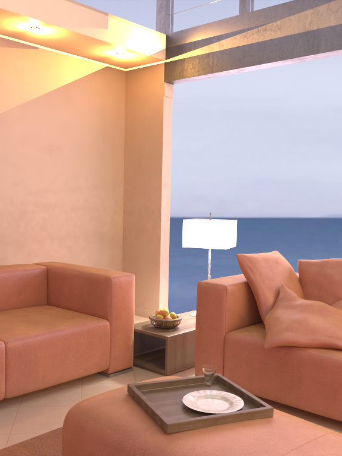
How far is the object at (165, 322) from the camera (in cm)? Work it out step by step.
Edge pixels: (148, 317), (182, 319)
Real span ≈ 23.3 cm
Span in pixels = √((182 - 148)² + (319 - 317)²) = 34 px
Focal length ≈ 530 px
Depth = focal length · real span / span in pixels = 530 · 23.3 / 34 = 363.2 cm
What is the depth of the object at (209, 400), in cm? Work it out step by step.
Edge pixels: (182, 399), (244, 404)
Real span ≈ 24.2 cm
Span in pixels = √((244 - 182)² + (404 - 399)²) = 62 px
Depth = focal length · real span / span in pixels = 530 · 24.2 / 62 = 206.9 cm
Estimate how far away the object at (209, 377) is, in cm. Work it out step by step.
Edge pixels: (214, 365), (208, 387)
Real span ≈ 9.6 cm
Span in pixels = √((214 - 208)² + (387 - 365)²) = 23 px
Depth = focal length · real span / span in pixels = 530 · 9.6 / 23 = 221.2 cm
